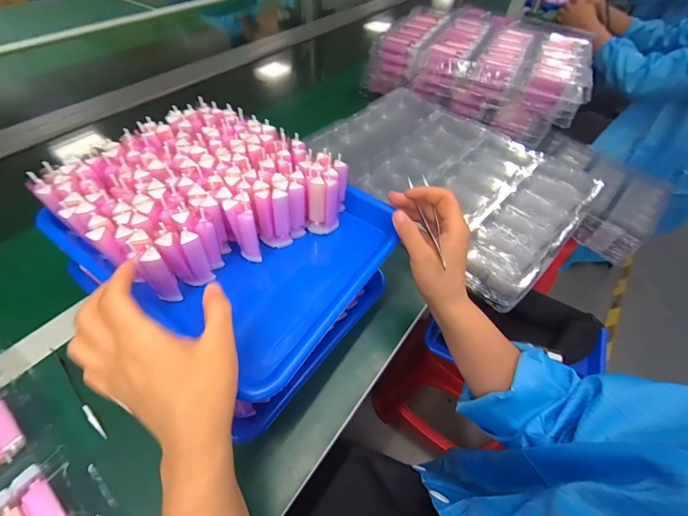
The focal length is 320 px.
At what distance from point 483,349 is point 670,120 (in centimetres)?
114.9

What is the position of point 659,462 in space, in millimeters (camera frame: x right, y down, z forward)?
(194, 125, 196)

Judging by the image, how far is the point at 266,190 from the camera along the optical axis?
30.5 centimetres

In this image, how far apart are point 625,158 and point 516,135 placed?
2.536ft

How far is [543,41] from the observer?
709 mm

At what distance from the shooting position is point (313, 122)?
60.33 inches

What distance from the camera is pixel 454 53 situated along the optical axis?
639 millimetres

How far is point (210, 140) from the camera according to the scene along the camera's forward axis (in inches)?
14.22

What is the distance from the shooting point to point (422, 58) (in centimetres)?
63.6

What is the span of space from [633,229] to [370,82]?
27.95 inches

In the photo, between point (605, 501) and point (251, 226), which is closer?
point (605, 501)

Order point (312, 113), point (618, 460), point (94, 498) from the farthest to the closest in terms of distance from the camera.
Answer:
point (312, 113), point (94, 498), point (618, 460)

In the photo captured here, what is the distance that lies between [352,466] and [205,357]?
0.957ft

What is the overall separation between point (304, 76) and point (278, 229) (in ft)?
6.45

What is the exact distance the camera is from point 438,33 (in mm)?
698

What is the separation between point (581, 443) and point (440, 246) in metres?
0.19

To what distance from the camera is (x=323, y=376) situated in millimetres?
357

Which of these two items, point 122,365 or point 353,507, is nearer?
point 122,365

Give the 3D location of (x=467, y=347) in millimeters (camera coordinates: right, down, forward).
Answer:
(125, 90, 324)

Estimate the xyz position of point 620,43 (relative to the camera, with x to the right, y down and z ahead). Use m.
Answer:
(0.816, -0.632, 0.944)

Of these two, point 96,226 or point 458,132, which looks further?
point 458,132

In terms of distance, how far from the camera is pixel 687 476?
0.585ft

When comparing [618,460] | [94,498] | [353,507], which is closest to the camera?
[618,460]
